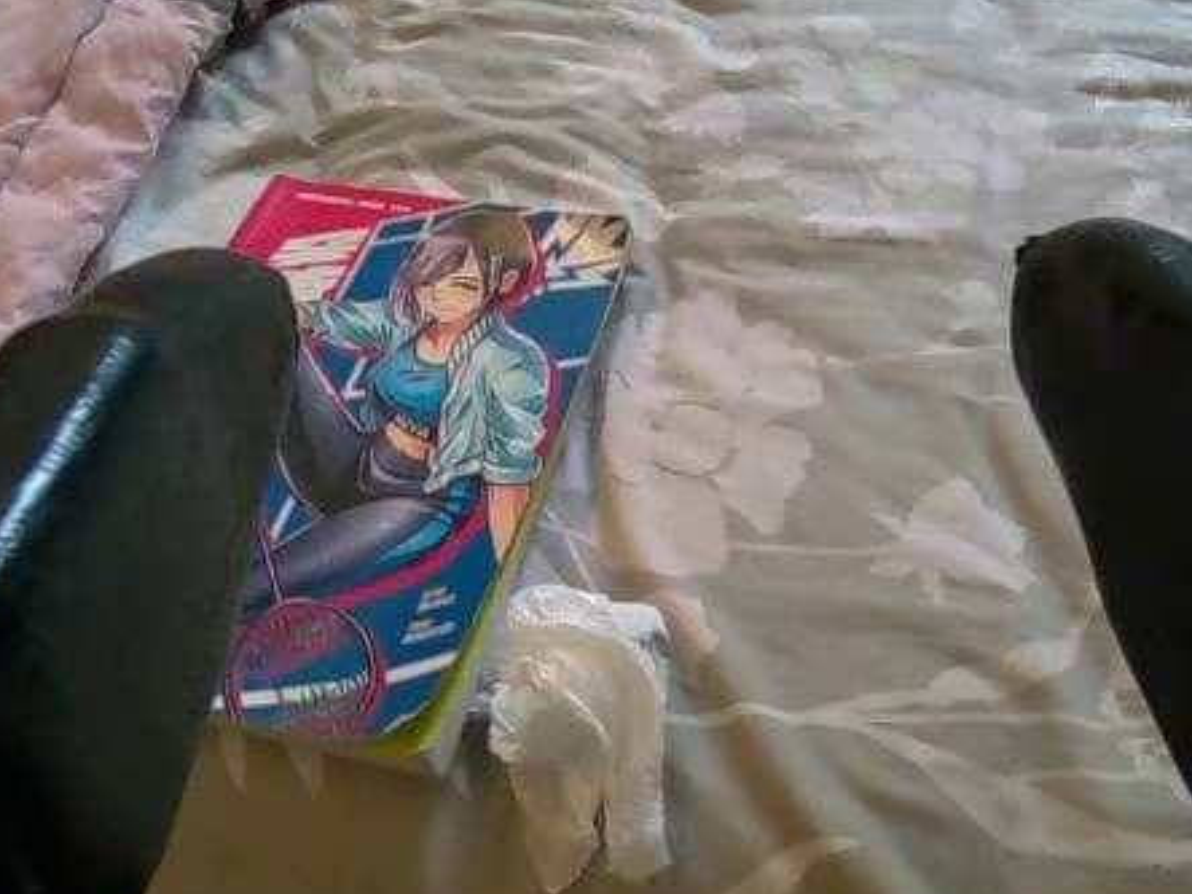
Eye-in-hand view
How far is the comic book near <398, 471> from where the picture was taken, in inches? 12.7
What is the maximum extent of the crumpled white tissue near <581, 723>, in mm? 74
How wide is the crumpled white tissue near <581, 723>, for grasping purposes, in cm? 4.5
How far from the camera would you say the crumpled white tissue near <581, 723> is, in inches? 11.0
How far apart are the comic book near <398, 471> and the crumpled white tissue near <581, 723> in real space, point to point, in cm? 9.7
